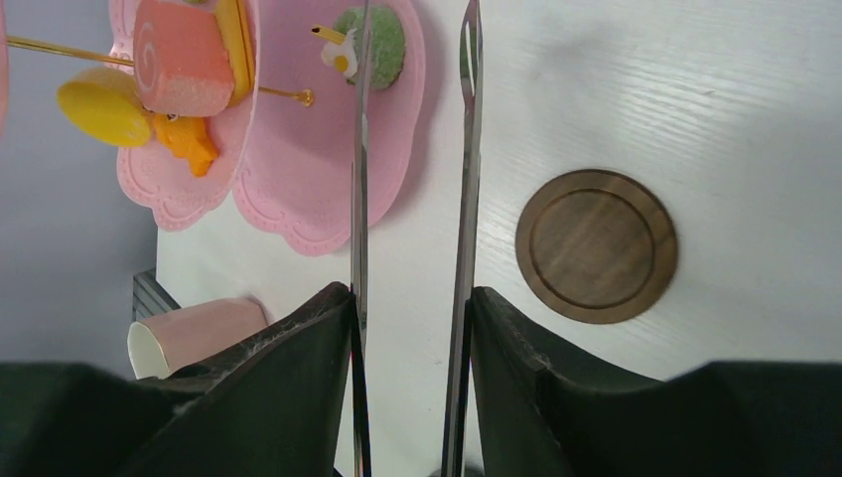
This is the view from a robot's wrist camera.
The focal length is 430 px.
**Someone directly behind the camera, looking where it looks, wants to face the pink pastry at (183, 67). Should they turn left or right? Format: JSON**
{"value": "left"}

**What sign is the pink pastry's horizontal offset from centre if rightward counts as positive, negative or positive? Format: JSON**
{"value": "negative"}

